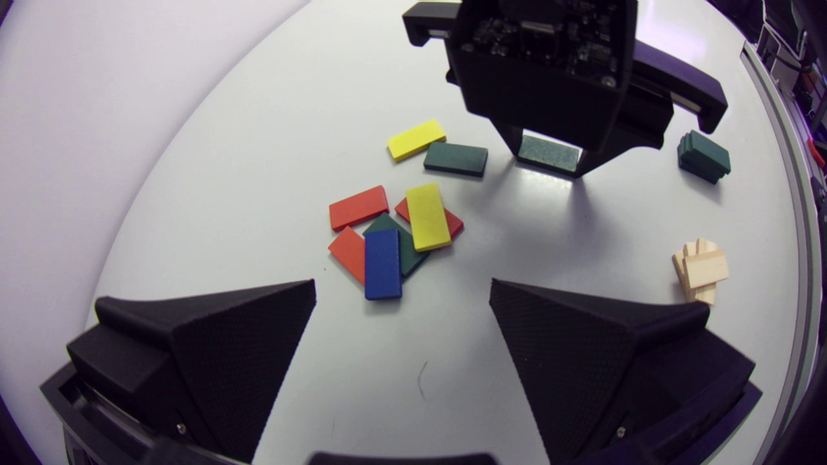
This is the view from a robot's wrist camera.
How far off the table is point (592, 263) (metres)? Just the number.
0.000
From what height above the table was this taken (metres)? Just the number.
0.163
